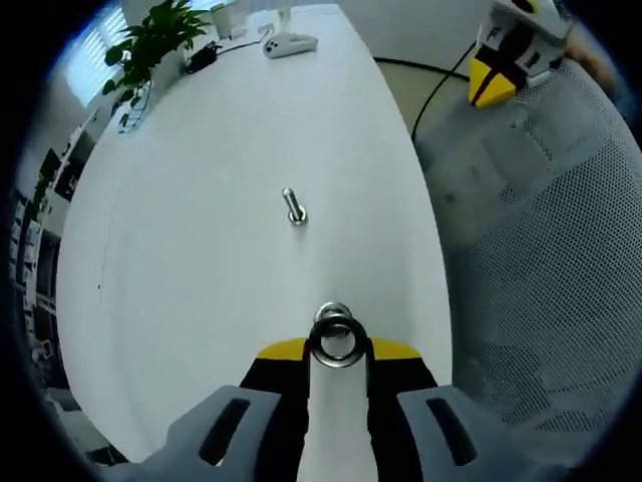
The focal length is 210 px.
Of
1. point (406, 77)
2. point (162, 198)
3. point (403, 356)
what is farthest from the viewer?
point (406, 77)

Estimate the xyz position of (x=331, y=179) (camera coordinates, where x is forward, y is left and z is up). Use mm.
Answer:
(251, 3, 79)

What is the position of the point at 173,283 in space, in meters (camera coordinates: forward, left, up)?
(0.216, 0.211, -0.051)

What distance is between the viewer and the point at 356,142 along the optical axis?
26.8cm

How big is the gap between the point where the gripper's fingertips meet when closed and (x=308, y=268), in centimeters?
10.2

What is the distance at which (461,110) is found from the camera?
0.195 m

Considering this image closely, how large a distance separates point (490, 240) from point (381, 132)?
8.16 inches

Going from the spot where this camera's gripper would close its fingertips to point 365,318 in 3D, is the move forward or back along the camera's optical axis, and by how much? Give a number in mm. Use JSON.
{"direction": "forward", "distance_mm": 81}

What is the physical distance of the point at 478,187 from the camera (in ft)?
0.643

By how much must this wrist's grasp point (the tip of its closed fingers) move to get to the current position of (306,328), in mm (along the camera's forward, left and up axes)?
(79, 25, -35)

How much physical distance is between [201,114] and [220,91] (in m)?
0.083

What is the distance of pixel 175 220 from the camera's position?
24.1cm

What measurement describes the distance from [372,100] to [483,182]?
0.745 feet

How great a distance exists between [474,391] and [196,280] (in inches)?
14.35

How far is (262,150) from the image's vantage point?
10.56 inches

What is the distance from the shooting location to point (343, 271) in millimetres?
219

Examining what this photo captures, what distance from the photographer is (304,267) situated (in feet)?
0.725

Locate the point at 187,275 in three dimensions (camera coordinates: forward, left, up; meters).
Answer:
(0.219, 0.185, -0.039)

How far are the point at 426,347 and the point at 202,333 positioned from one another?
0.839ft

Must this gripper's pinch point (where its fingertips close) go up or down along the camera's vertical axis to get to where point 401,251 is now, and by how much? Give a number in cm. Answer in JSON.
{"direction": "up", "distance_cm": 4.3}

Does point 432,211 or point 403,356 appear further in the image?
point 432,211

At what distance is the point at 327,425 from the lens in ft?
0.559

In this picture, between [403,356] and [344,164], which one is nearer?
[403,356]

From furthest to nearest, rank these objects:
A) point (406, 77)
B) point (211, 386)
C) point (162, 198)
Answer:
point (406, 77) > point (162, 198) > point (211, 386)

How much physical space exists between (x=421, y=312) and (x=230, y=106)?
1.502ft

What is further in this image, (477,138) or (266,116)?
(266,116)

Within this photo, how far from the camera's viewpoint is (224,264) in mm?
223
